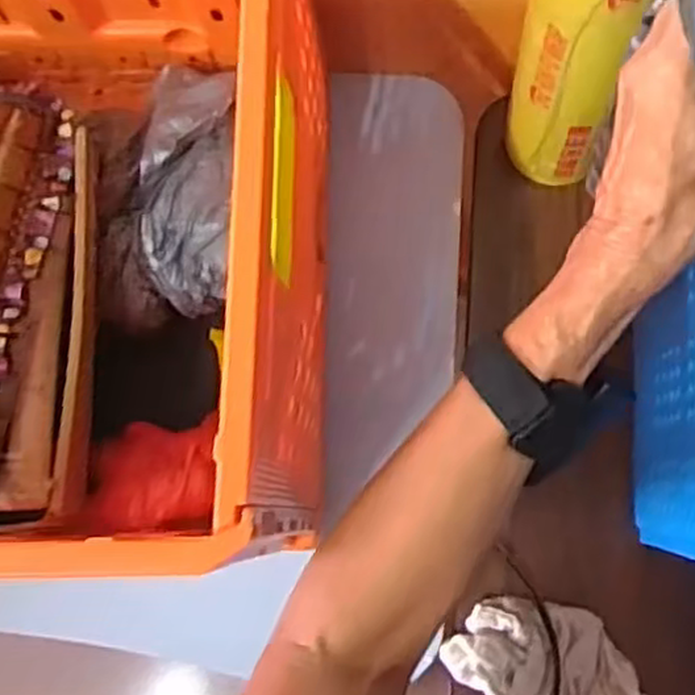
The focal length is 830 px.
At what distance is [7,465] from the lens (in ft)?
1.720

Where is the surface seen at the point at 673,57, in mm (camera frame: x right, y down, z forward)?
(130, -115, 310)

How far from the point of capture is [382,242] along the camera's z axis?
26.08 inches

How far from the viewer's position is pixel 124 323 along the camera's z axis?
614mm

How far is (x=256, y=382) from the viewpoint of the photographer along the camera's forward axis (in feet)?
1.238

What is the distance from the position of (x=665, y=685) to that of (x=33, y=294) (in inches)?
20.09

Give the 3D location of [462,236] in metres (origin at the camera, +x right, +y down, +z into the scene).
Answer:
(0.095, -0.092, 0.668)

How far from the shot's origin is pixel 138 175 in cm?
60.9

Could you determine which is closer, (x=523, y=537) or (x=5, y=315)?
(x=5, y=315)

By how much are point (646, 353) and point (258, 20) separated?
36.2 centimetres

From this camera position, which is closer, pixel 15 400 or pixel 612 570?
pixel 15 400

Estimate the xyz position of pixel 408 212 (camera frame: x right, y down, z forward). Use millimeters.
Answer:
(50, -110, 666)

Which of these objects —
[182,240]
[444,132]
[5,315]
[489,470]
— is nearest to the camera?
[489,470]

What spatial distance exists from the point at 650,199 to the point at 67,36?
1.681ft

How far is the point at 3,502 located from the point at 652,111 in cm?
42.6

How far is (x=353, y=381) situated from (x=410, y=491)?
29.5cm

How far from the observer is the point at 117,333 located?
2.009 ft

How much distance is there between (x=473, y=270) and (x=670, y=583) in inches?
11.08

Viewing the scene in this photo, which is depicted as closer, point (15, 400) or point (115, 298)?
point (15, 400)

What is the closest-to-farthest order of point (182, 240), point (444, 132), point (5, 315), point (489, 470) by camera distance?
1. point (489, 470)
2. point (5, 315)
3. point (182, 240)
4. point (444, 132)

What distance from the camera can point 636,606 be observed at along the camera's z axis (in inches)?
23.74

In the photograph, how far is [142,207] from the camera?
0.613 m

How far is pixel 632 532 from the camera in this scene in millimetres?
609
